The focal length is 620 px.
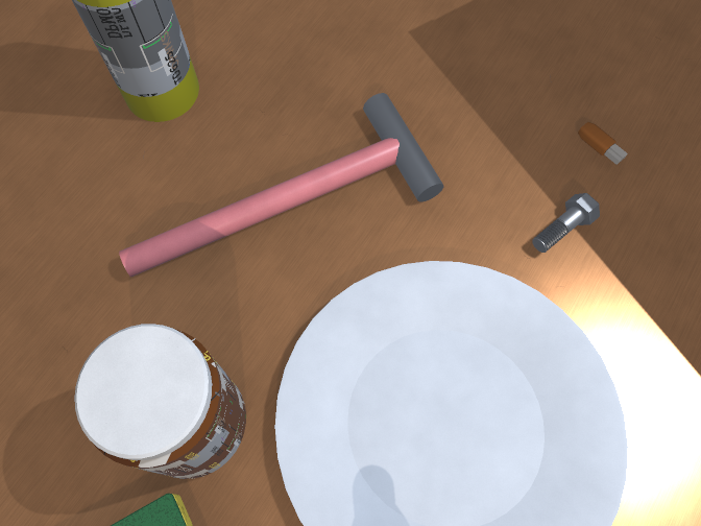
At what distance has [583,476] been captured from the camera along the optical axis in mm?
474

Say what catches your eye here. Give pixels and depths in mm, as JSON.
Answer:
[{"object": "hammer", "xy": [298, 190], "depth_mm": 553}, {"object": "jar", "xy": [160, 403], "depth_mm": 366}, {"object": "bolt", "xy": [569, 220], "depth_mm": 547}, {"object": "plate", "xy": [449, 407], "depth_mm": 501}]

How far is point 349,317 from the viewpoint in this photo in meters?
0.518

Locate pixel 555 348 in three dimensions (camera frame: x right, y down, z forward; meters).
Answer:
(0.165, 0.069, 0.511)

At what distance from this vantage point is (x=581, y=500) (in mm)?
467

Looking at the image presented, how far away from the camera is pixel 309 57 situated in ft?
2.098

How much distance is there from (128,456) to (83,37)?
48.7cm

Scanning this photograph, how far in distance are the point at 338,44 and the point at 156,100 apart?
0.198 metres

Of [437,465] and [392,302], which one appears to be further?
[392,302]

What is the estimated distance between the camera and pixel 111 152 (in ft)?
1.951

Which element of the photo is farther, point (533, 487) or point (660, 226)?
point (660, 226)

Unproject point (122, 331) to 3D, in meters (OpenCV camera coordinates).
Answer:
(-0.143, 0.043, 0.382)

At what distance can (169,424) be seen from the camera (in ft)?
1.185

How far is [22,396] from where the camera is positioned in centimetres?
50.4

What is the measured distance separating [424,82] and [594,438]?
364 millimetres

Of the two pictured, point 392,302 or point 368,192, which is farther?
point 368,192

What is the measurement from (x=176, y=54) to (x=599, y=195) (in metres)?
0.405

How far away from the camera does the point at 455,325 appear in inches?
20.69
